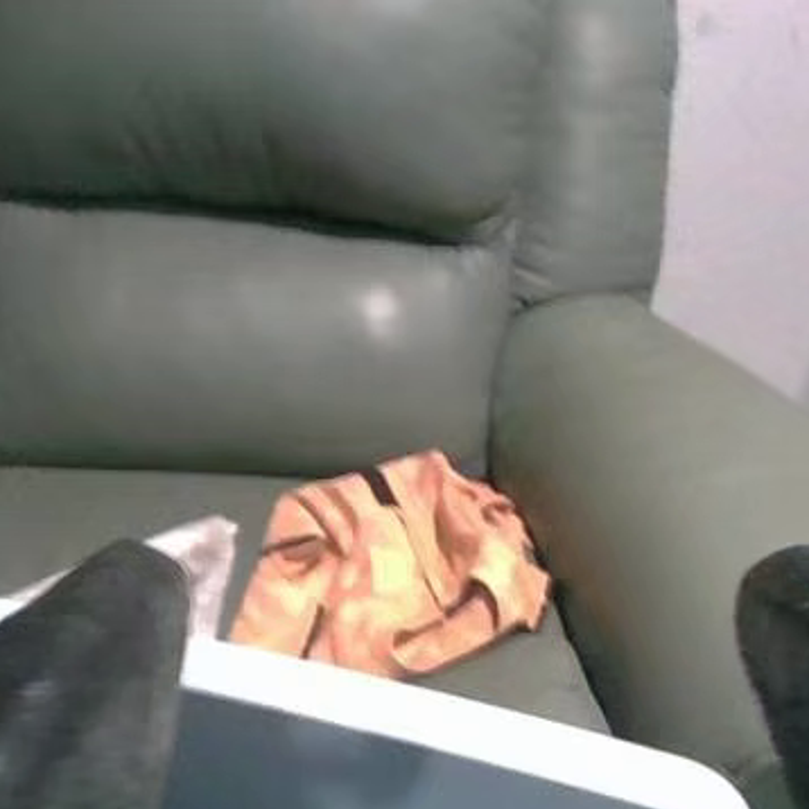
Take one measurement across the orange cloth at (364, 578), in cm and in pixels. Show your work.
Physical size: about 23.6 cm
Edges: (241, 613), (526, 534)
Size in pixels = sqrt((526 - 241)^2 + (613 - 534)^2) = 296 px
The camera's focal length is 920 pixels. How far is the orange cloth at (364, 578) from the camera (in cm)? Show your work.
Depth = focal length * physical size / size in pixels = 920 * 23.6 / 296 = 73.4 cm
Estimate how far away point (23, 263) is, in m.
0.859
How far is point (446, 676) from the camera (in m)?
0.623
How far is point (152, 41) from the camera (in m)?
0.804
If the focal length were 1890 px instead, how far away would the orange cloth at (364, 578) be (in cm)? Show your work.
Depth = focal length * physical size / size in pixels = 1890 * 23.6 / 296 = 150.7 cm
